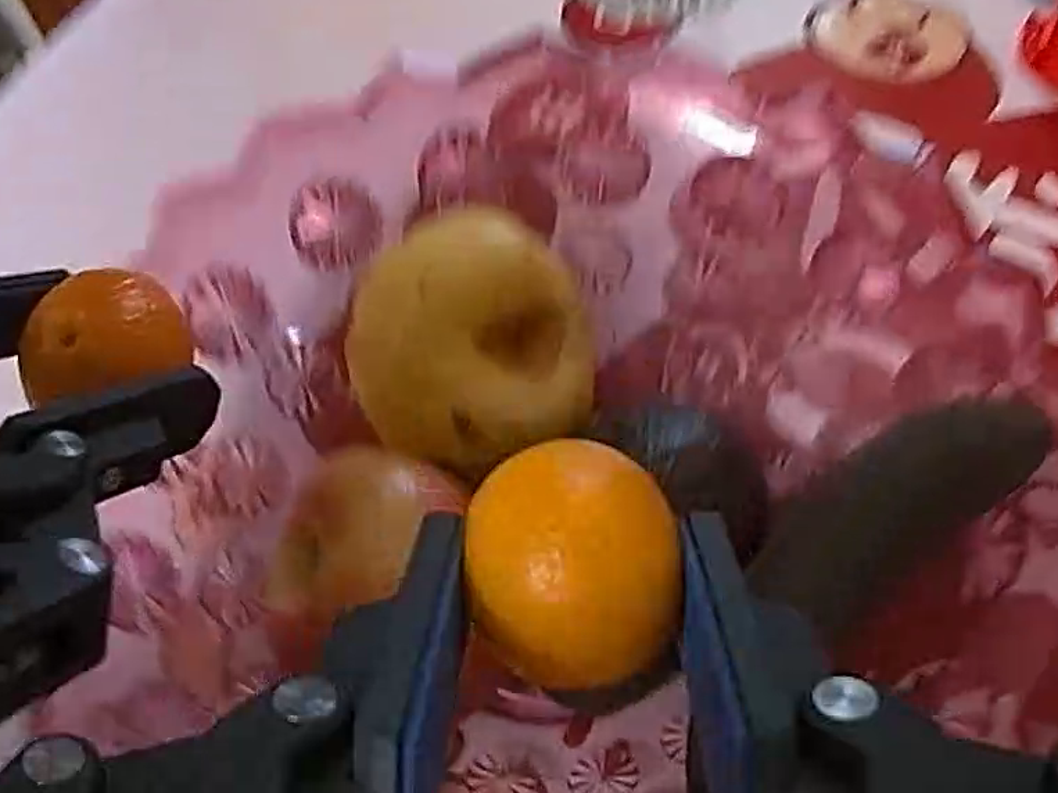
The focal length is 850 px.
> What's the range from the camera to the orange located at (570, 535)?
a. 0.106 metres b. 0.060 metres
a.
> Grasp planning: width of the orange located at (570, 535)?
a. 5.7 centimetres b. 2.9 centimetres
b.
